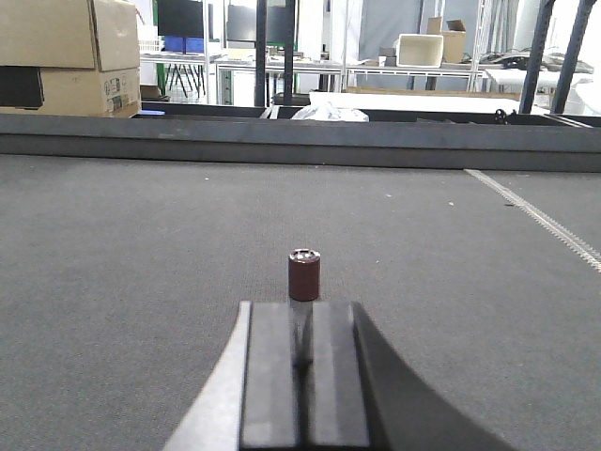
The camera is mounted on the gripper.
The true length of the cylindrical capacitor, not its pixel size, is 49 mm.
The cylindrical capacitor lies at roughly 433 mm from the camera.
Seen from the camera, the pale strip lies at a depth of 673 mm.
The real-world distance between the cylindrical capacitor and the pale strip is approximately 419 mm.
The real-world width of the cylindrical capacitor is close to 29 mm.
